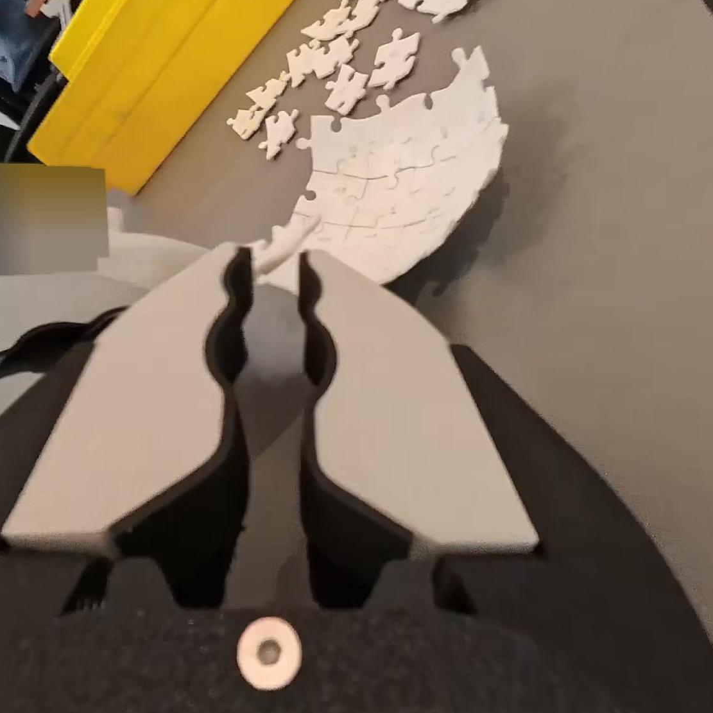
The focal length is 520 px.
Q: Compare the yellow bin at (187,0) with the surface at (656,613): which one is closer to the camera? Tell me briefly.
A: The surface at (656,613), it seems.
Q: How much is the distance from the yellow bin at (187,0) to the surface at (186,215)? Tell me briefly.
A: Straight line: 15.9 cm.
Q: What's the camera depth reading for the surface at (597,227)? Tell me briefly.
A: Looks like 17.7 cm.
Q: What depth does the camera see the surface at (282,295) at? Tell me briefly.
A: Looks like 26.6 cm.
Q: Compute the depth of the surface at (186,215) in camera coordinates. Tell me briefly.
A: Maybe 37.0 cm.
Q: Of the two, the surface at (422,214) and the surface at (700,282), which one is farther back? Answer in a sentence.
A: The surface at (422,214) lies farther out.
